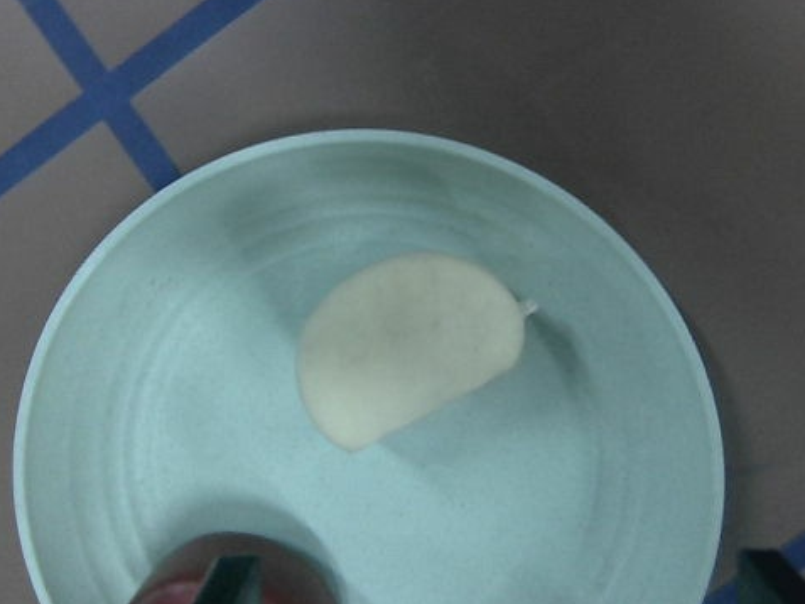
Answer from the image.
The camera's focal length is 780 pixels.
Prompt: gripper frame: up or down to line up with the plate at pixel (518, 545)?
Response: down

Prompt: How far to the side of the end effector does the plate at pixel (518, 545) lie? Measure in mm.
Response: right: 15mm

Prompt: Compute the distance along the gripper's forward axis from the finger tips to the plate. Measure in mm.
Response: 80mm

